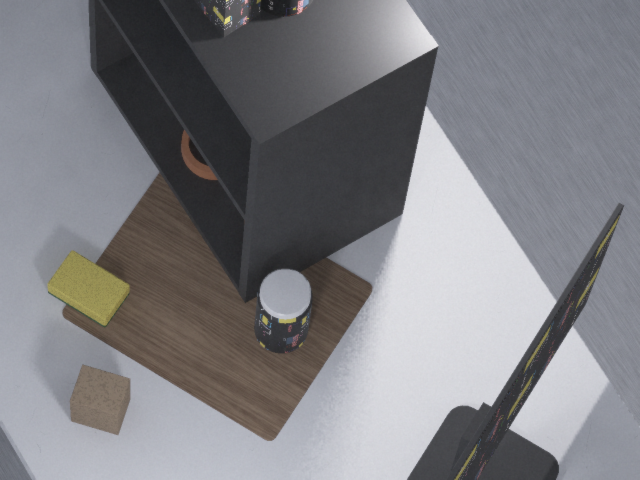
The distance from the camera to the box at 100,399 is 389 cm.
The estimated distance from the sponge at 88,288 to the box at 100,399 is 19 cm.
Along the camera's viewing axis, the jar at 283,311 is 388 cm out.
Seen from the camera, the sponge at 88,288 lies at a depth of 400 cm.
